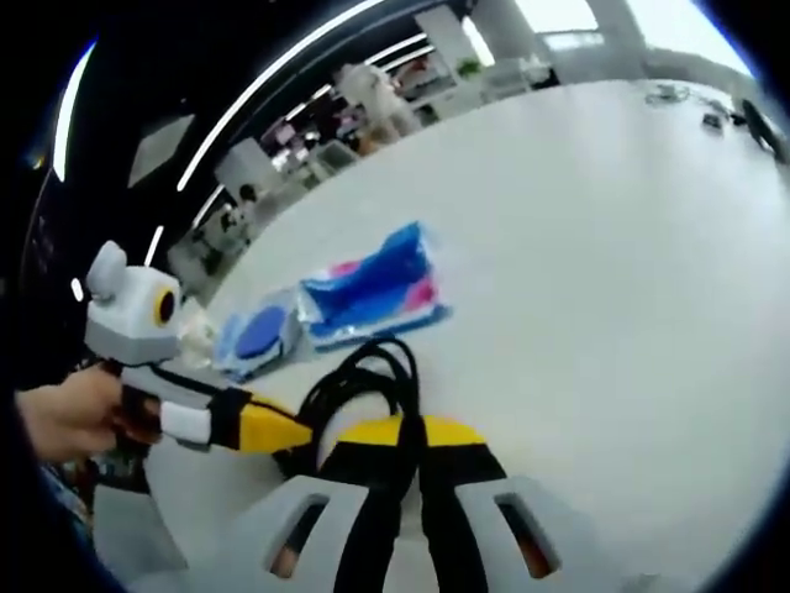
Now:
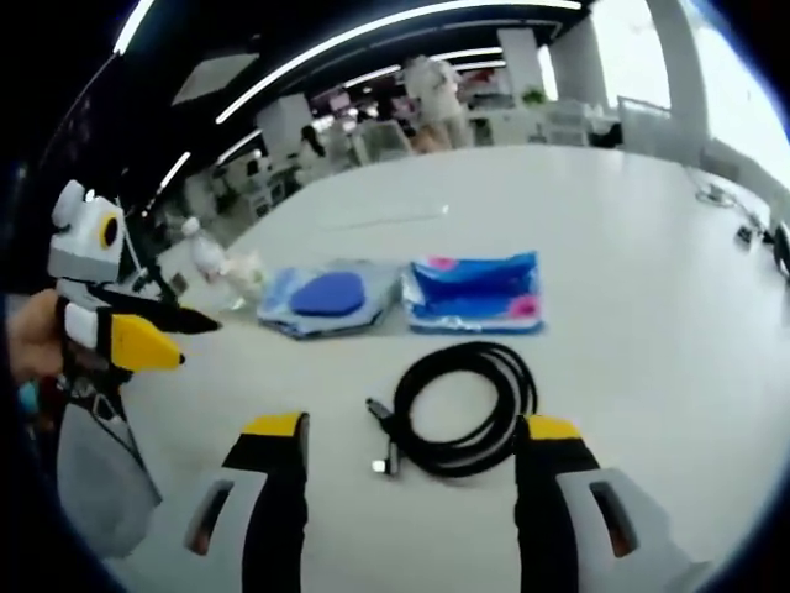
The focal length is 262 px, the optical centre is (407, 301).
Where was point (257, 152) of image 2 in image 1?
[227, 205]
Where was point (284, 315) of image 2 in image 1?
[231, 363]
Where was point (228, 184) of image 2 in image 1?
[209, 245]
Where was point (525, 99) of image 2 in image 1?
[461, 73]
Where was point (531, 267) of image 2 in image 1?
[416, 243]
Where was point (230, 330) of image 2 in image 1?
hidden
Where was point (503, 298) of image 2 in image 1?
[401, 288]
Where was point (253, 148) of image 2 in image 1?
[223, 203]
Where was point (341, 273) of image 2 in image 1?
[267, 309]
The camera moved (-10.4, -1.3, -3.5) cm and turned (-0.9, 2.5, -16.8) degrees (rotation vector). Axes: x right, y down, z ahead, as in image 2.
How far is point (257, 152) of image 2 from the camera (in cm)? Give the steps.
Match in image 1: (227, 205)
Lens distortion: too large to triangulate
Depth ≈ 378.3 cm
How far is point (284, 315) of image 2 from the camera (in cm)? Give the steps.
Match in image 1: (231, 363)
Lens distortion: too large to triangulate
Depth ≈ 31.6 cm
